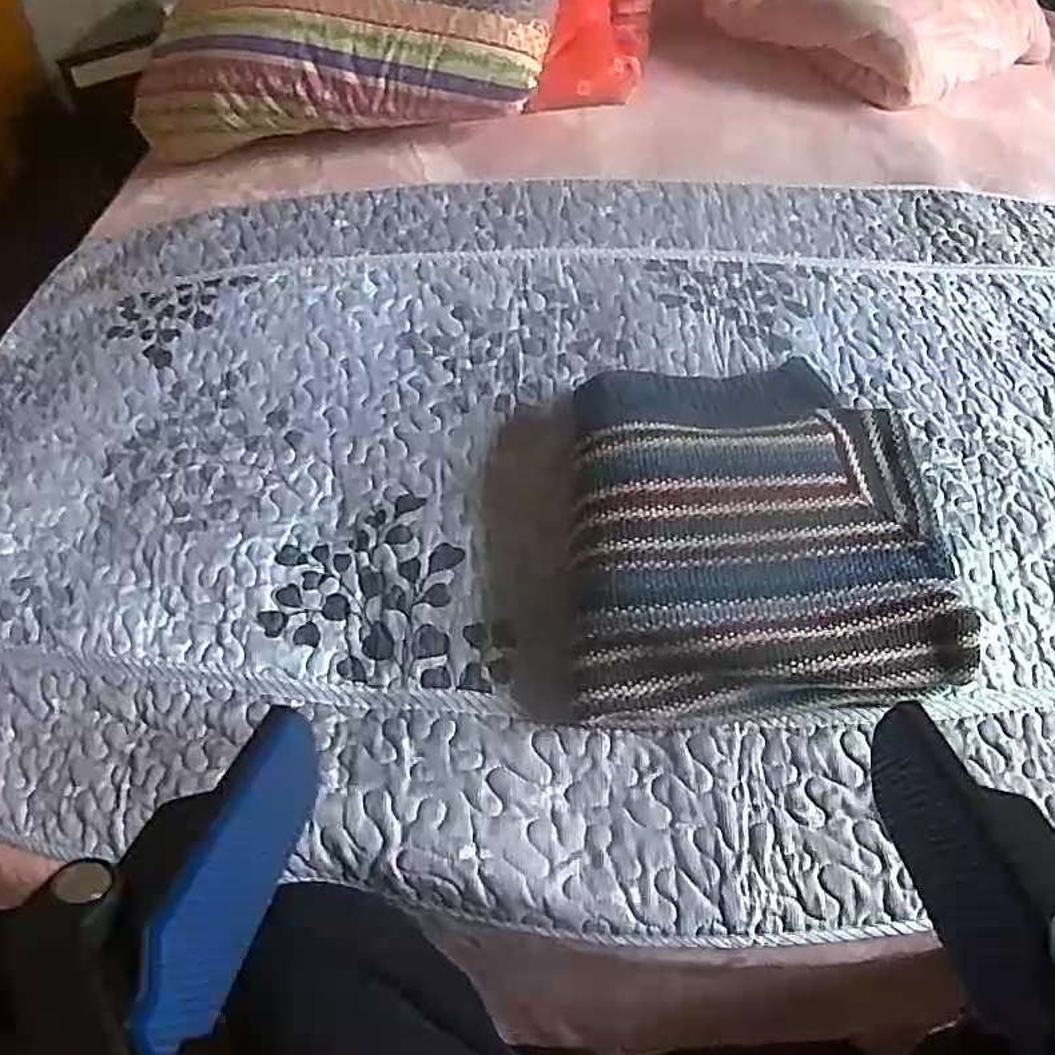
I'm wondering whether the striped knit garment seen at column 761, row 550 is less wide than 60 centimetres. Answer yes or no.

Yes

The striped knit garment seen at column 761, row 550 and the grey quilted bedspread seen at column 354, row 410: which one is nearer to the camera? Tell me briefly.

The striped knit garment is closer to the camera.

Distance between the grey quilted bedspread seen at column 354, row 410 and the striped knit garment seen at column 761, row 550 please
Use cm. Tell me briefly.

Somewhere around 38.5 centimetres.

